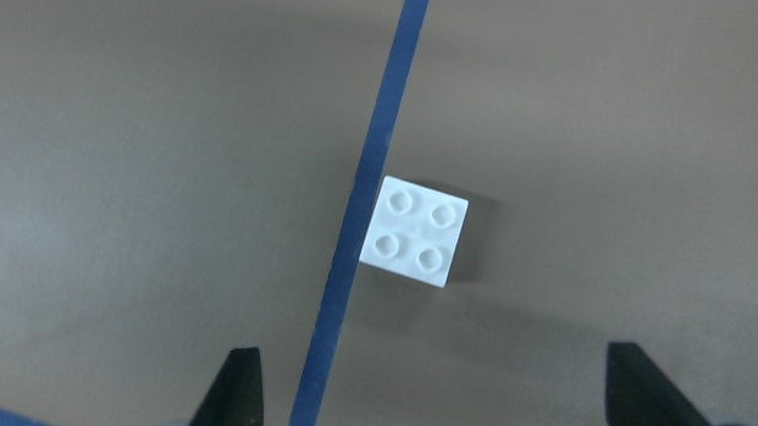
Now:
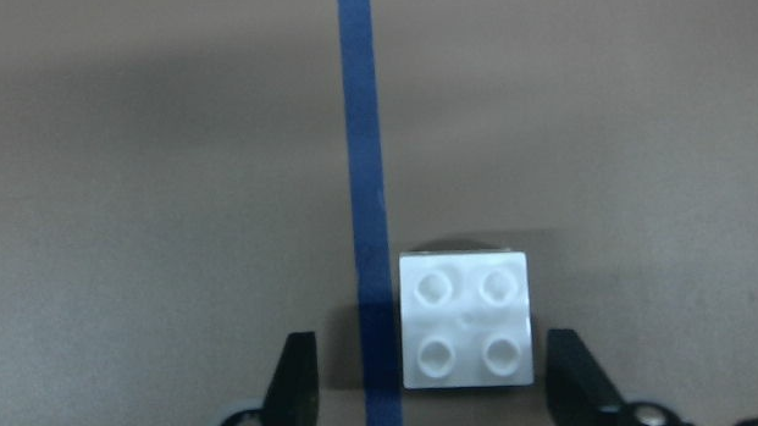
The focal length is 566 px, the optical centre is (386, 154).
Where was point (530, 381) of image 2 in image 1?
[442, 285]
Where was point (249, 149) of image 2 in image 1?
[311, 75]
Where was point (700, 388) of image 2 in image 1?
[559, 342]
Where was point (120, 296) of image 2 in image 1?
[192, 142]
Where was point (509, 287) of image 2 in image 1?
[449, 219]
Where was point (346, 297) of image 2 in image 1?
[342, 194]
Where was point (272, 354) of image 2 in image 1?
[279, 216]
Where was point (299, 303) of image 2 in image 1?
[309, 188]
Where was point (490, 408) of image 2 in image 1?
[411, 302]
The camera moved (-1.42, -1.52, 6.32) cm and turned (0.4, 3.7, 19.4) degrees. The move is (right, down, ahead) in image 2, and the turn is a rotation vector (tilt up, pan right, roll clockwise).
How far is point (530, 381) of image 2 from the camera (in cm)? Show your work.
Same point in image 1: (442, 285)
Lens distortion: small
Corrected for the turn = (442, 285) rotated by (-0.4, -3.7, -19.4) degrees = (447, 268)
Parallax in y = 268 − 381 = -113 px
Pixels from centre = 268 − 154 = 114 px
Depth = (focal length × move down − pixels from centre × move ahead) / parallax = (566 × (-1.52) − 114 × 6.32) / (-113) = (-860.32 − 720.48) / (-113) = -1580.8 / (-113) = 14.0 cm
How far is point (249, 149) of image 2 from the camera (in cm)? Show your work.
Same point in image 1: (311, 75)
Lens distortion: small
Corrected for the turn = (311, 75) rotated by (-0.4, -3.7, -19.4) degrees = (253, 114)
Parallax in y = 114 − 149 = -35 px
Pixels from centre = 114 − 154 = -40 px
Depth = (focal length × move down − pixels from centre × move ahead) / parallax = (566 × (-1.52) − (-40) × 6.32) / (-35) = (-860.32 − (-252.8)) / (-35) = -607.52 / (-35) = 17.4 cm
